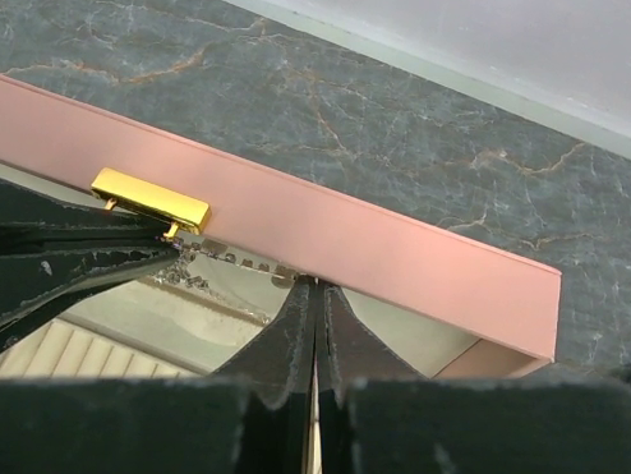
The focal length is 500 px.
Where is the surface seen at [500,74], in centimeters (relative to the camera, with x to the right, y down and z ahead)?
(16.6, -14.5, 43.7)

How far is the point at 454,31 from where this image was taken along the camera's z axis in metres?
0.417

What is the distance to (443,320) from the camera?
134mm

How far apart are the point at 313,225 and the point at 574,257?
33.0cm

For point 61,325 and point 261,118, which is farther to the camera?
point 261,118

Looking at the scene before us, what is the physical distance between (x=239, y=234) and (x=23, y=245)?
53 mm

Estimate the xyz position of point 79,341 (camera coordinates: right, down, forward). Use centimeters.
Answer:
(-13.9, 6.2, 29.8)

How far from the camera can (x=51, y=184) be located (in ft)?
0.469

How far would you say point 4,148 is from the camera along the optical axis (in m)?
0.139

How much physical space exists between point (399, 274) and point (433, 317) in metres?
0.015

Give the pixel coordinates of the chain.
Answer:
(225, 256)

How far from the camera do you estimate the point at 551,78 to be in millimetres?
421

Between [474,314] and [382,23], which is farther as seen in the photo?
[382,23]

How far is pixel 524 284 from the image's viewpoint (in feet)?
0.458

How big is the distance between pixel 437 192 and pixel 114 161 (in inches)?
12.16

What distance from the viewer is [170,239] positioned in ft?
0.470

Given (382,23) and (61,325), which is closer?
(61,325)

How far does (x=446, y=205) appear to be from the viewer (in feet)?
1.328
